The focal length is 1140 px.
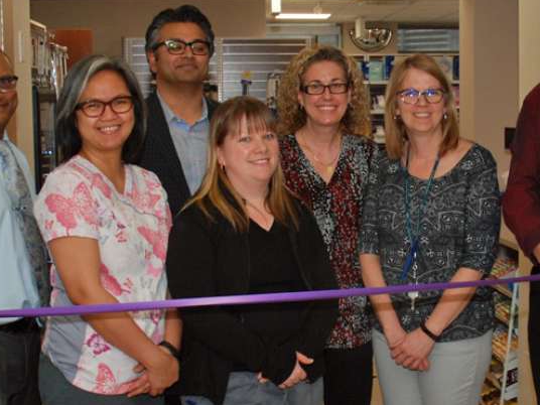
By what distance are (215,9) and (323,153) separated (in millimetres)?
8646

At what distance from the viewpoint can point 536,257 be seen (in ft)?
11.2

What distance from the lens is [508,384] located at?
5407mm

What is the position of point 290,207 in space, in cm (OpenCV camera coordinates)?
(6, 1, 317)

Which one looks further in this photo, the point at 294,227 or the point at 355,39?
the point at 355,39

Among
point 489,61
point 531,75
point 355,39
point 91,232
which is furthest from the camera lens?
point 355,39

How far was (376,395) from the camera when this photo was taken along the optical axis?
7.06m

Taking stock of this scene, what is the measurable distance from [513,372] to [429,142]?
227cm

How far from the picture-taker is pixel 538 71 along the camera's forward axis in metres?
4.91

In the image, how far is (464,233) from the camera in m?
3.48

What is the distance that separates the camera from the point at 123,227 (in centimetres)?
307

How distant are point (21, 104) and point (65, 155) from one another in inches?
69.7

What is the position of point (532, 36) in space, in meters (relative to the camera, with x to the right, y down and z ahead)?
(1.16, -0.73, 5.04)

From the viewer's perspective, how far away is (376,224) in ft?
11.7

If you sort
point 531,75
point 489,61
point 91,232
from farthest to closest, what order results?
point 489,61
point 531,75
point 91,232

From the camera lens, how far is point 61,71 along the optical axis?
647 centimetres

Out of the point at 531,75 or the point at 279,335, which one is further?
the point at 531,75

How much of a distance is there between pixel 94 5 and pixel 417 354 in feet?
30.0

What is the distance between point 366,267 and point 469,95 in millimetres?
6323

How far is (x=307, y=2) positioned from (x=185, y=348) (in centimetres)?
964

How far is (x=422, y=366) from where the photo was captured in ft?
11.3

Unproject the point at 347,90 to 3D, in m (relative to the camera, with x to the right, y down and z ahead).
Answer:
(0.24, -0.35, 3.60)

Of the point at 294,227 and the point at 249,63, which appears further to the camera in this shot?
the point at 249,63
